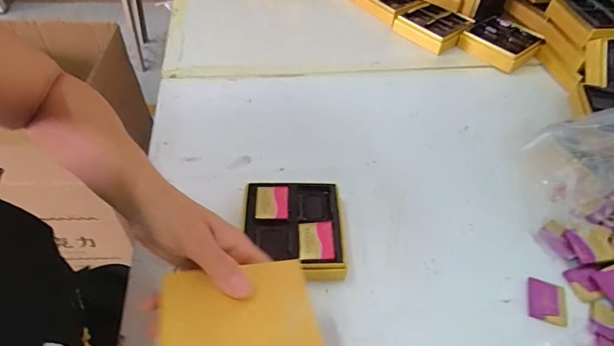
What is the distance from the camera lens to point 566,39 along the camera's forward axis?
59.9 cm

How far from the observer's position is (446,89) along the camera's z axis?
580 mm

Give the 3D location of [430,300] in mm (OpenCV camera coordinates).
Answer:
(114, 118, 361)

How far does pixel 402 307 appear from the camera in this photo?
35.5 centimetres

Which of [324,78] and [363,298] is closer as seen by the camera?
[363,298]

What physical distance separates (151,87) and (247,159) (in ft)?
5.575

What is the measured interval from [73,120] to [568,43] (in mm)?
676

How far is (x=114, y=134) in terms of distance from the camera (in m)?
0.351

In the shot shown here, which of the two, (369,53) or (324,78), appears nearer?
(324,78)

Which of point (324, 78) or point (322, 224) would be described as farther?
point (324, 78)

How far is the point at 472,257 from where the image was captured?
391 millimetres

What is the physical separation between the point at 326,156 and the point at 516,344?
0.267 m

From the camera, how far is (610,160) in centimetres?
42.9

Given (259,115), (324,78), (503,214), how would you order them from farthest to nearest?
(324,78), (259,115), (503,214)

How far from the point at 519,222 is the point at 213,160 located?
0.349 meters

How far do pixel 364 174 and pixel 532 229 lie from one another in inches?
7.33

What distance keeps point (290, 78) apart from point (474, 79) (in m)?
0.286

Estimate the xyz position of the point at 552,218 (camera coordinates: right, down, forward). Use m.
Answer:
(0.266, 0.050, 0.421)

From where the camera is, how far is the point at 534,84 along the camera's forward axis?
0.596 meters

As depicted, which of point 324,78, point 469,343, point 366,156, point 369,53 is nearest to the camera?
point 469,343

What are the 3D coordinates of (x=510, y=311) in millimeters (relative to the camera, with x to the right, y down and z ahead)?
(187, 128, 358)

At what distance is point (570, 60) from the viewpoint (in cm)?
59.1

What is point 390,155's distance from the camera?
479mm
